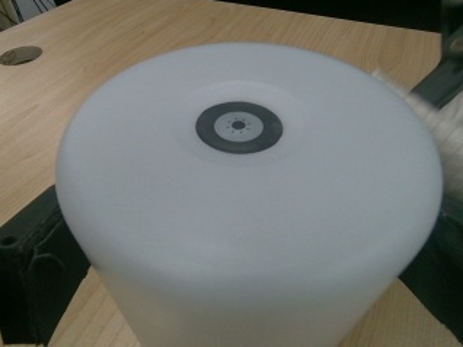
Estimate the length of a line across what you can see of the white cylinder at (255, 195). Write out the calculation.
True size ≈ 6.9 cm
Endpoints: (58, 195), (440, 195)
Size in pixels = 440 - 58 = 382 px
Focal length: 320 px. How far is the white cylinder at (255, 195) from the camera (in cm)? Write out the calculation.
Distance = focal length * true size / size in pixels = 320 * 6.9 / 382 = 5.8 cm
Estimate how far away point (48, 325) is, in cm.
7.1
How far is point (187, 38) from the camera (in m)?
0.382
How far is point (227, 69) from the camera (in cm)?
8.2
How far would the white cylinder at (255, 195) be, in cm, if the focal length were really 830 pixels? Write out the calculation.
Distance = focal length * true size / size in pixels = 830 * 6.9 / 382 = 15.0 cm
